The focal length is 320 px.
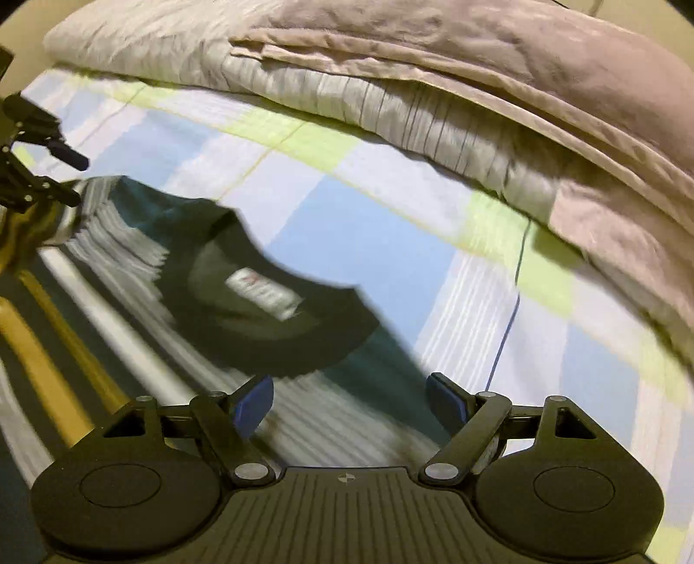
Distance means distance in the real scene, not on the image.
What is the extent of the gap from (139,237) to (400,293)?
0.225m

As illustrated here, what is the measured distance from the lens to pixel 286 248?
24.5 centimetres

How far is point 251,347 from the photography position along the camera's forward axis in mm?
211

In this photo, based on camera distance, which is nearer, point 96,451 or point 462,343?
point 96,451

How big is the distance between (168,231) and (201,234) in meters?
0.032

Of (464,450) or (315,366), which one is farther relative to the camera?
(315,366)

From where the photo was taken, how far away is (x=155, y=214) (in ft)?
0.783

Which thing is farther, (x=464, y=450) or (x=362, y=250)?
(x=362, y=250)

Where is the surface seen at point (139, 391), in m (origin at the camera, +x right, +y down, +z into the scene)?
(-0.148, 0.061, 0.182)

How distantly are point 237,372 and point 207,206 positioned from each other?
0.472 feet

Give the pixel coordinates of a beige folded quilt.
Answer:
(477, 65)

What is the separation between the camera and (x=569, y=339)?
0.785ft

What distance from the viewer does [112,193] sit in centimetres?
24.1

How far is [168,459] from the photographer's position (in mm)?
57

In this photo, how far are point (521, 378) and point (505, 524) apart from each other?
0.697ft

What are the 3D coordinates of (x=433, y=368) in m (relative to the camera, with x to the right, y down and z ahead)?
(0.058, 0.047, 0.222)

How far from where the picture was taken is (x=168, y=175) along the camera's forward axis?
0.257 m

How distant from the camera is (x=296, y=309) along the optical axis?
228 mm
